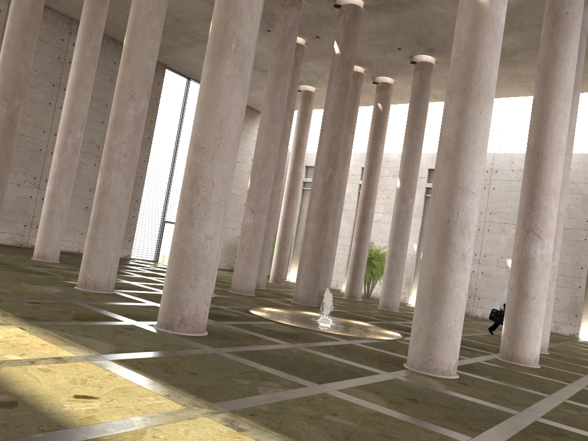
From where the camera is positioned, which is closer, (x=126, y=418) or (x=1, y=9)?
(x=126, y=418)

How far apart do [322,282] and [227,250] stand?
35.9ft

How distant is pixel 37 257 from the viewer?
55.6ft

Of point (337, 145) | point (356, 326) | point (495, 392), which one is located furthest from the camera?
point (337, 145)

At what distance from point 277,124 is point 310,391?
12.5 metres

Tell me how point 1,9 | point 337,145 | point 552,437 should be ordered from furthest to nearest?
1. point 1,9
2. point 337,145
3. point 552,437

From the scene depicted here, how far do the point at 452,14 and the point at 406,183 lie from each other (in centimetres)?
646

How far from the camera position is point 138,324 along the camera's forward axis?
27.1ft

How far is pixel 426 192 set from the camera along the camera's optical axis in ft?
90.4

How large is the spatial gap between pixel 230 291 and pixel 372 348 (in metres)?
7.99

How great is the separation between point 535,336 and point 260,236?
897 cm

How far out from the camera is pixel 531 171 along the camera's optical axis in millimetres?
11273

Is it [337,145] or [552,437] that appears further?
[337,145]

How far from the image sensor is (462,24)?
8.59 m

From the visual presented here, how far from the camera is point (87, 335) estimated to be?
6.83 meters

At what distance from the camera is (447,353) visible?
801 cm

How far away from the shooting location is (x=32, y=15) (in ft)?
46.6

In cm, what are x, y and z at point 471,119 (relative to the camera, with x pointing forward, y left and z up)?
(827, -289, 164)

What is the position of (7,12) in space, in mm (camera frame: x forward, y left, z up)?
(20905, 11775, 8545)

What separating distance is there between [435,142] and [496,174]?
3777mm

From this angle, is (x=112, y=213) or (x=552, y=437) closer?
(x=552, y=437)

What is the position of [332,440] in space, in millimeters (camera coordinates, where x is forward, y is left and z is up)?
(4295, -322, -1858)

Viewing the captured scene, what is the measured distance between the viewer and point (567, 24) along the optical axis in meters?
11.3
